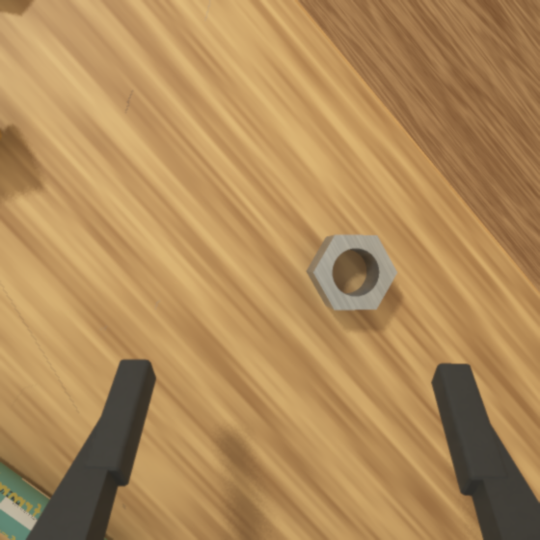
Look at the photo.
In this image, is the marker less than 20 cm from the tips of the fingers? (Y/N) Answer: Y
Say whether the nut is left of the gripper. (Y/N) Answer: N
Along the approach direction, how far must the gripper still advance to reach the nut? In centimetres, please. Answer: around 5 cm
Please estimate how far the spot at (276, 192) lies ahead of the gripper tips along its pointing axis. In centimetres, please. Answer: around 7 cm
Estimate the straight-line distance from the gripper tips to the spot at (310, 397). In centimetres, please. Answer: around 6 cm
L/R offset to the spot at (241, 13) from the tips? In centimetres, please. Answer: left: 2 cm
How far should the end effector advance along its axis to be level with the spot at (241, 13)? In centimetres, please. Answer: around 11 cm
